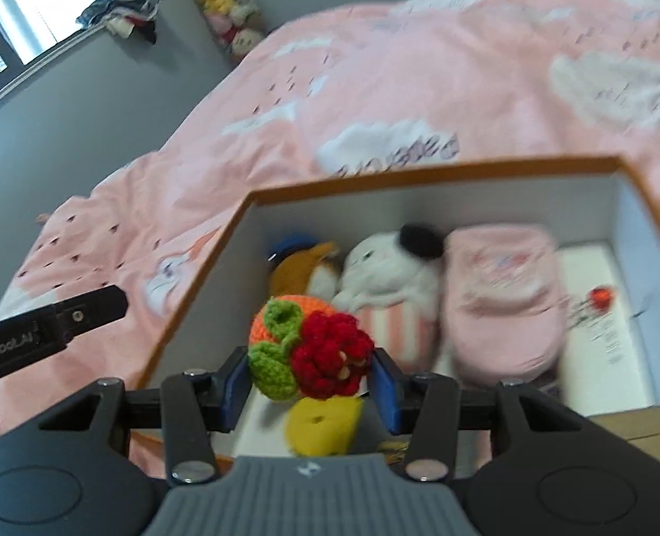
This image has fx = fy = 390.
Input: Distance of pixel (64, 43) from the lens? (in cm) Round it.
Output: About 112 cm
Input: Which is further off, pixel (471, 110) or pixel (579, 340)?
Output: Pixel (471, 110)
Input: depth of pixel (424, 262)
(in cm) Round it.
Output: About 27 cm
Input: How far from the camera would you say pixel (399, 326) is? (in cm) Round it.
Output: About 25 cm
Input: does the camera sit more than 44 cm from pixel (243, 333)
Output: No
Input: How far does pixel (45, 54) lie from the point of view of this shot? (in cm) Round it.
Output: About 107 cm
